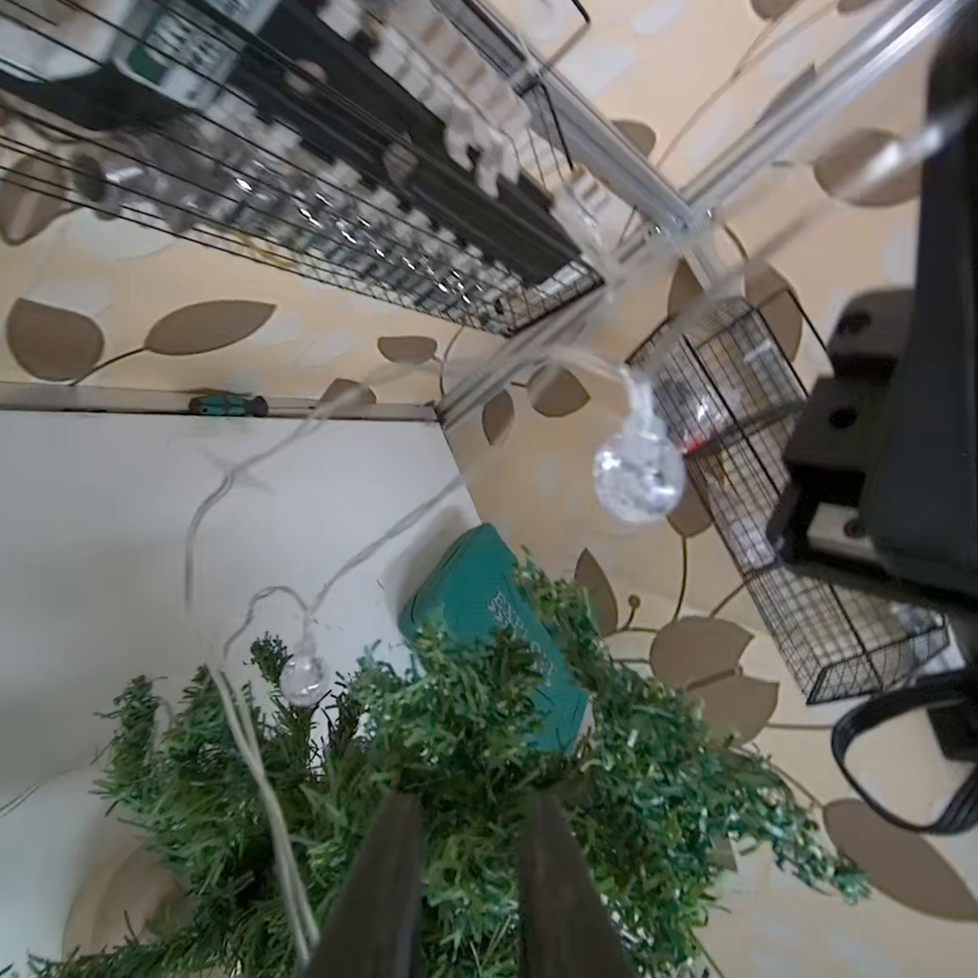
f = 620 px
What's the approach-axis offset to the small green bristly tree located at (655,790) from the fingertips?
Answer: 72 mm
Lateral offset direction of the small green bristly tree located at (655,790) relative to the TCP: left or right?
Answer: right
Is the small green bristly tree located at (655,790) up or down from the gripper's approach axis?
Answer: down
